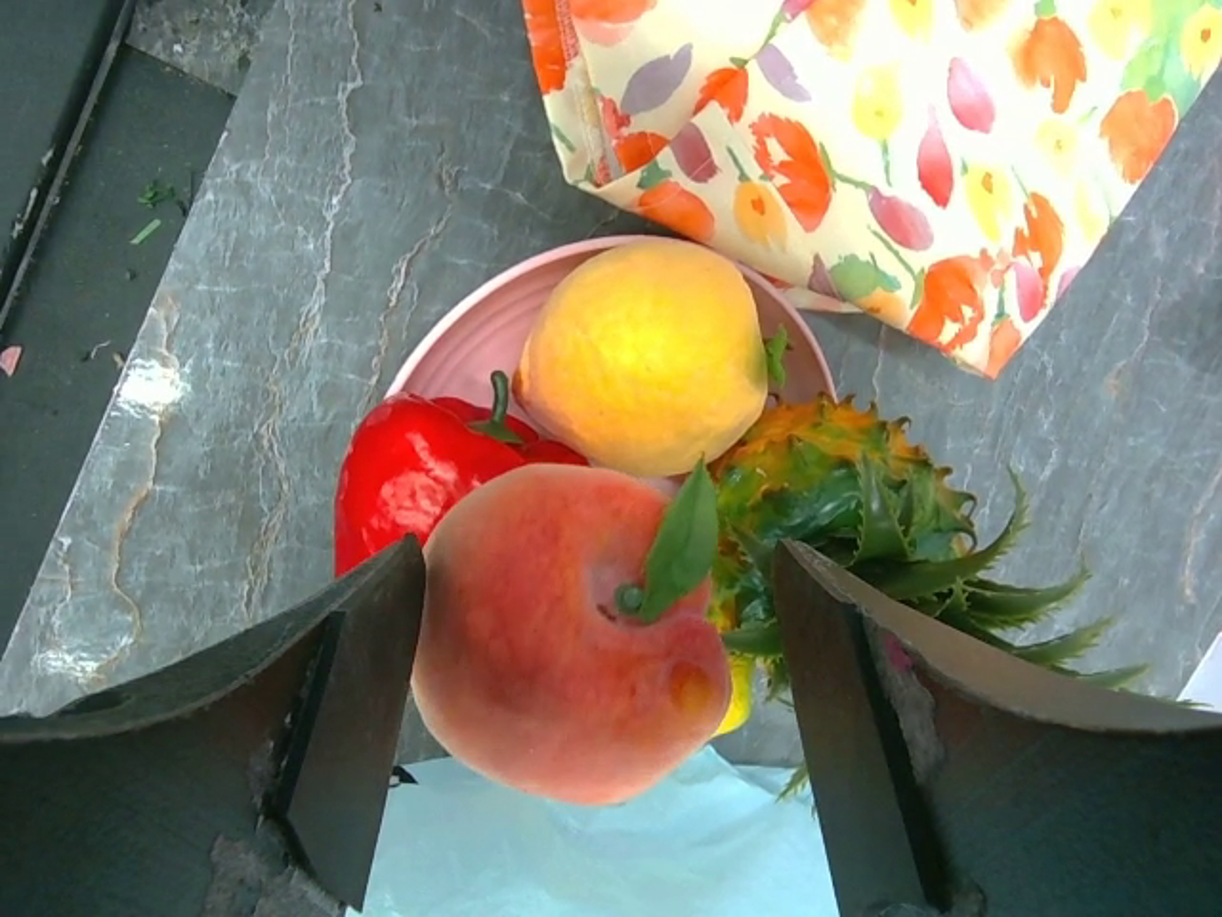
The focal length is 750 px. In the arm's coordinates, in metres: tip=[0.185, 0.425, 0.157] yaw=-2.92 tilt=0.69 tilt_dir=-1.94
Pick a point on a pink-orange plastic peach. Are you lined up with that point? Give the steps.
Pink-orange plastic peach: pixel (564, 640)
Going straight down, the gripper lands at: (597, 564)
Gap right in the image: about -0.014 m
Gap up in the image: about -0.006 m
Image right, in the arm's axes = (cos(yaw), sin(yaw)) = (cos(-2.92), sin(-2.92)) = (-0.976, -0.220)
Image up, in the arm's axes = (-sin(yaw), cos(yaw)) = (0.220, -0.976)
Move = gap right * image right + gap up * image up = -0.014 * (-0.976, -0.220) + (-0.006) * (0.220, -0.976) = (0.012, 0.009) m
New position = tip + move = (0.185, 0.425) + (0.012, 0.009) = (0.197, 0.434) m
Distance to move = sqrt(0.012^2 + 0.009^2) = 0.015 m
Lined up (within 0.02 m)? 0.015 < 0.02, so yes
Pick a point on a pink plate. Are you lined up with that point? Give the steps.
Pink plate: pixel (459, 344)
Going straight down, the gripper lands at: (597, 564)
Gap right in the image: about 0.004 m
Gap up in the image: about 0.026 m
Image right, in the arm's axes = (cos(yaw), sin(yaw)) = (cos(-2.92), sin(-2.92)) = (-0.976, -0.220)
Image up, in the arm's axes = (-sin(yaw), cos(yaw)) = (0.220, -0.976)
Move = gap right * image right + gap up * image up = 0.004 * (-0.976, -0.220) + 0.026 * (0.220, -0.976) = (0.002, -0.026) m
New position = tip + move = (0.185, 0.425) + (0.002, -0.026) = (0.187, 0.399) m
Distance to move = sqrt(0.002^2 + (-0.026)^2) = 0.026 m
Lined up (within 0.02 m)? 0.026 >= 0.02, so no
